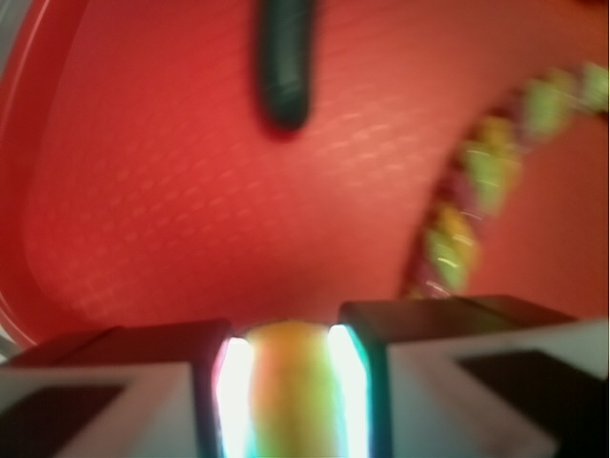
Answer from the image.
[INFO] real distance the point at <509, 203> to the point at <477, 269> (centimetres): 3
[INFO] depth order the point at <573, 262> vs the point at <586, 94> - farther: point at <573, 262>
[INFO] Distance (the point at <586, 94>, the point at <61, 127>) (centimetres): 21
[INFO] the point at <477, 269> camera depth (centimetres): 12
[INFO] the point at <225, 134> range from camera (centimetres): 12
